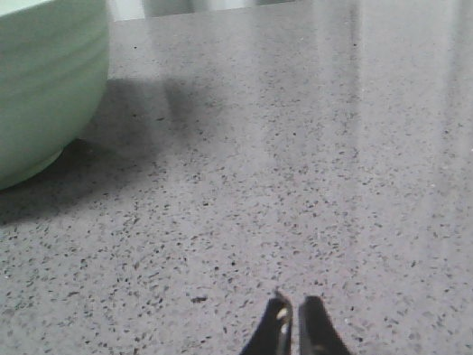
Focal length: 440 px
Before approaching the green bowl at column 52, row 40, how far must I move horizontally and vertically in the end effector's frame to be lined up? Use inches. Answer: It's 4.3 inches left and 2.8 inches up.
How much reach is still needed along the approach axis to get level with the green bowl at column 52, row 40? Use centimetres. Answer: 12.0 centimetres along the approach axis.
